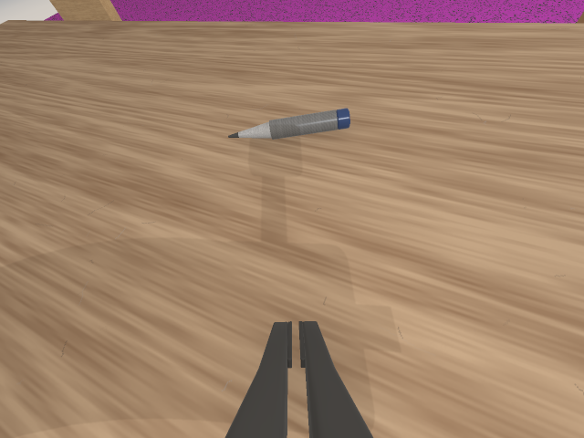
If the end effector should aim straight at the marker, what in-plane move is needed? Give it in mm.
4 millimeters right, then 101 millimeters up.
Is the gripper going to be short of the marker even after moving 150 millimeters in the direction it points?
Nope.
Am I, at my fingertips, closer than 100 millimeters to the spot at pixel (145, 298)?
Yep.
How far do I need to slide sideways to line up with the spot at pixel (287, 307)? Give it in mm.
4 millimeters left.
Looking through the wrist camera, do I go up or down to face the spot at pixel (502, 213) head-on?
Up.
